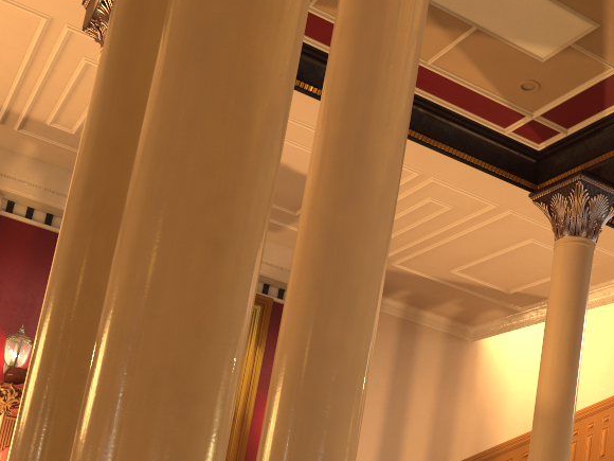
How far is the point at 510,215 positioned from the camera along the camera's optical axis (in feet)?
33.9

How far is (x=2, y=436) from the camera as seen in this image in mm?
6788

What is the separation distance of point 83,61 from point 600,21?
449cm

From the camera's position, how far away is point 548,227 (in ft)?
34.2

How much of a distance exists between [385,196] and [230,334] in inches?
57.2

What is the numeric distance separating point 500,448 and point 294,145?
260 inches

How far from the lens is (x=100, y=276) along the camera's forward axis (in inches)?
112

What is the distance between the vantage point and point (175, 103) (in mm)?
2248

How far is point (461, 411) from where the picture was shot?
13.6m

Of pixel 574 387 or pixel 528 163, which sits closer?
pixel 574 387

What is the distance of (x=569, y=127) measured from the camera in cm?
834

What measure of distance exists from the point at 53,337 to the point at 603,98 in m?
6.12

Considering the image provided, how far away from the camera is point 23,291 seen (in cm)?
1082

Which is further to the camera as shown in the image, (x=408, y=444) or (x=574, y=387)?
(x=408, y=444)

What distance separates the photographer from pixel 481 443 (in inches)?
536

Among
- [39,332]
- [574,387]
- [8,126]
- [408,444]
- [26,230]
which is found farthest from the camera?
[408,444]

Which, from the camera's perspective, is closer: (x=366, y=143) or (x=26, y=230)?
(x=366, y=143)

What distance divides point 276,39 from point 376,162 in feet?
3.79

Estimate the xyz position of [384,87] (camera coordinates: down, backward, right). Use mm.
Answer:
(-506, -3554, 275)

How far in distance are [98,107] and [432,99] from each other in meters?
5.45

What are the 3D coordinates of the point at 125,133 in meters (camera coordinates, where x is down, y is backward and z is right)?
(-0.30, -3.03, -0.58)

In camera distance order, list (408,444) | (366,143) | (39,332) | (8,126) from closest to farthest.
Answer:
(39,332)
(366,143)
(8,126)
(408,444)

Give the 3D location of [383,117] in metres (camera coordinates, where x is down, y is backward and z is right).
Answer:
(-0.40, -3.51, 0.27)
